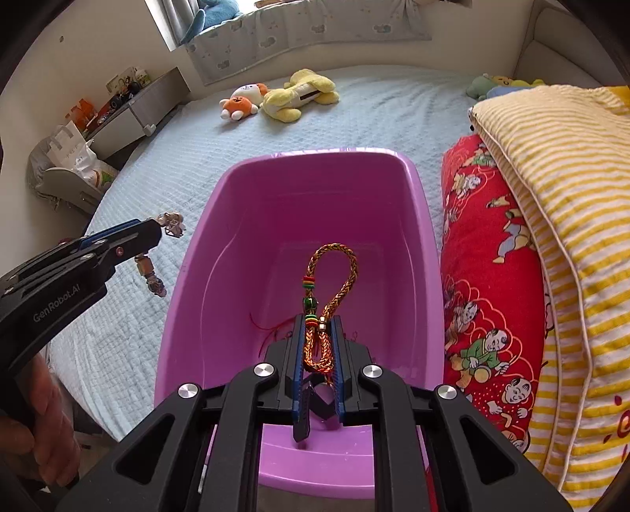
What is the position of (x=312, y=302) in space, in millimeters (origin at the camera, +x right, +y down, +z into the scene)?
(-2, 17, 125)

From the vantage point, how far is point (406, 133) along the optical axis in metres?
0.536

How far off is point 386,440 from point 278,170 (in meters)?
0.318

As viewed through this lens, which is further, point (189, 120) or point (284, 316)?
point (189, 120)

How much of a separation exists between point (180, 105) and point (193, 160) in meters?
0.764

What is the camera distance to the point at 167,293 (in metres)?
0.447

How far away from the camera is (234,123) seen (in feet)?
2.367

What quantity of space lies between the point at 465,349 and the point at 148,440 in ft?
0.730

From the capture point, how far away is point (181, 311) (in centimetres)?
22.3

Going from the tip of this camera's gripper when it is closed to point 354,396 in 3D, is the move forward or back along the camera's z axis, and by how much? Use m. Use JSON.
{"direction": "back", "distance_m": 0.060}

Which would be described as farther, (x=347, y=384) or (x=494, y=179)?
(x=494, y=179)

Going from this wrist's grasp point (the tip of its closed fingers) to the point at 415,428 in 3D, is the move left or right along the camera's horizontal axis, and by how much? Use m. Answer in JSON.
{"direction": "right", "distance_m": 0.025}

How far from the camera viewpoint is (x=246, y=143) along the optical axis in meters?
0.636

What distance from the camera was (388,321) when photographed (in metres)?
0.347

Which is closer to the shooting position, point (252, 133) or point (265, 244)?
point (265, 244)

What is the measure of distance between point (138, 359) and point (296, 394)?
0.524 metres

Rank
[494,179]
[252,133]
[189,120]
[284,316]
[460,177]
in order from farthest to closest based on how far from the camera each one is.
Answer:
[189,120] > [252,133] > [284,316] > [460,177] > [494,179]

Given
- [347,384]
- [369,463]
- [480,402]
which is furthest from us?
[369,463]

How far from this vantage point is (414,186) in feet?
0.758

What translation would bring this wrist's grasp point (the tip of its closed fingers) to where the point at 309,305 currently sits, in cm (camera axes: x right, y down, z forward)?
(-0.5, -1.7, -0.4)

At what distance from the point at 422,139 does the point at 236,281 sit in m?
0.554

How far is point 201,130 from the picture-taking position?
2.510 feet

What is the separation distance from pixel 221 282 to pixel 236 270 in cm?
3.9

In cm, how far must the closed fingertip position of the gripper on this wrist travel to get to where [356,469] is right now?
13.9

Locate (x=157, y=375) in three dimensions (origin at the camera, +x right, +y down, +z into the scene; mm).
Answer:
(-159, 106, 186)

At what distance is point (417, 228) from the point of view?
0.212 meters

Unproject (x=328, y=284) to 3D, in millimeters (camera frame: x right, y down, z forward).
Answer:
(20, 26, 395)
